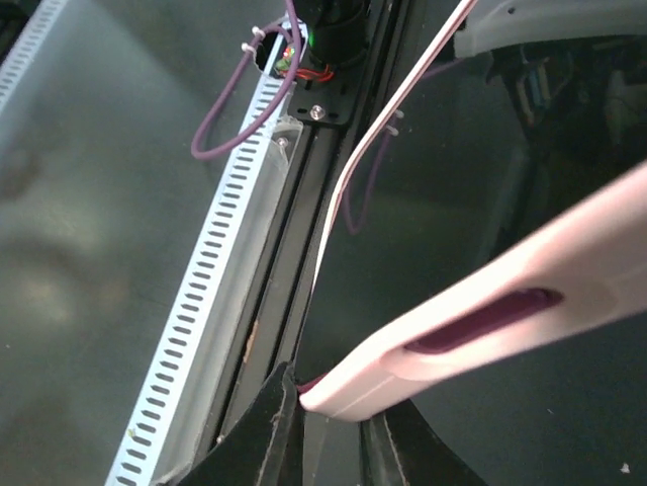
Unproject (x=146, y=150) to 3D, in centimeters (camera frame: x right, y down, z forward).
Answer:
(-20.0, -10.8, 45.3)

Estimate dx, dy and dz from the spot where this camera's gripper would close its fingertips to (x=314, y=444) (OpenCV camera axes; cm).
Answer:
(-0.7, 13.2, 22.9)

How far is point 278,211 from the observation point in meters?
0.402

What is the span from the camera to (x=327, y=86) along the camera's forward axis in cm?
43.3

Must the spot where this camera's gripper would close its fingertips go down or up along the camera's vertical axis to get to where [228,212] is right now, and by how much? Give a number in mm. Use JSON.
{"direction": "up", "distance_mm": 66}

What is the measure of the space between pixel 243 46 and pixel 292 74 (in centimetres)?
17.7

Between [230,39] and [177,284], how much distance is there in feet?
1.027

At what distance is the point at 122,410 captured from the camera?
356mm

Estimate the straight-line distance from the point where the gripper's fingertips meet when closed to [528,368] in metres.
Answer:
0.289

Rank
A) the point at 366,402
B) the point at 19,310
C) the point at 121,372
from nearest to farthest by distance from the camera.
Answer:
the point at 366,402
the point at 121,372
the point at 19,310

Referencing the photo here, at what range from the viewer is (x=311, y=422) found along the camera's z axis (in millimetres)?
331

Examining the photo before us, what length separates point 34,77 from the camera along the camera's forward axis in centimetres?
52.5

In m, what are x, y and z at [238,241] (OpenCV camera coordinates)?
(-0.081, -0.003, 0.396)

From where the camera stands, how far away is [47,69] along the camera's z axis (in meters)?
0.527

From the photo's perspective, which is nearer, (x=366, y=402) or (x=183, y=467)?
(x=366, y=402)

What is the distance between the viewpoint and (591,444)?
29.7 centimetres

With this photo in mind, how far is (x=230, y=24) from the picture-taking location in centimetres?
50.1

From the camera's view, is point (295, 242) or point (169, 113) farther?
point (169, 113)

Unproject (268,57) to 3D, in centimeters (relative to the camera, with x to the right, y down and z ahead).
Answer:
(-6.1, -22.4, 47.2)

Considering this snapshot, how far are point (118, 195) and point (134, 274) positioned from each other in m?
0.099

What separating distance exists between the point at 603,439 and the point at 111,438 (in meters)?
0.405

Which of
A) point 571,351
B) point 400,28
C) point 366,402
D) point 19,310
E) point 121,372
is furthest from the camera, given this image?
point 400,28

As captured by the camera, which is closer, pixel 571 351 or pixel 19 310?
pixel 571 351

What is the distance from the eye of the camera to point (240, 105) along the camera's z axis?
45.4 centimetres

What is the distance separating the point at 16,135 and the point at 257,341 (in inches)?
16.49

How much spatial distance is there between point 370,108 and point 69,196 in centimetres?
35.5

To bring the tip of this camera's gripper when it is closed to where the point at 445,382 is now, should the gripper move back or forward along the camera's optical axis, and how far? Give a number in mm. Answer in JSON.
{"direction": "forward", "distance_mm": 231}
